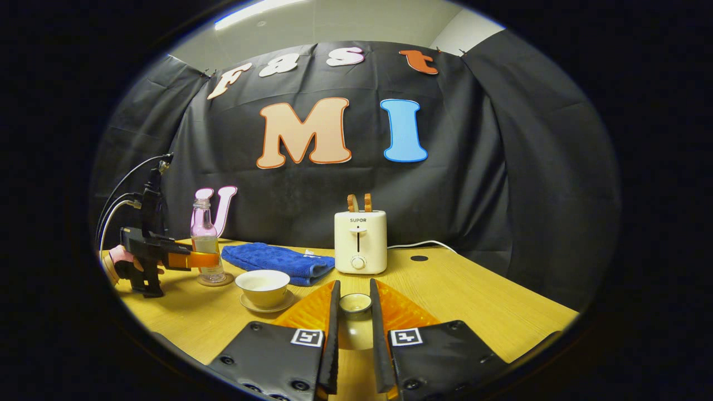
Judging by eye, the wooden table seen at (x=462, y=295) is 0.252 m from the camera.
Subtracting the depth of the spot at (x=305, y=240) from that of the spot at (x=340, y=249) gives -0.291 m.
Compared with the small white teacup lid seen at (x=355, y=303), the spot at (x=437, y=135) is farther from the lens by 0.510 m.
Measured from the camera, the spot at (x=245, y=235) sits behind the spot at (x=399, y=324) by 0.656 m.
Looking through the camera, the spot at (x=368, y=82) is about 0.647 m away.
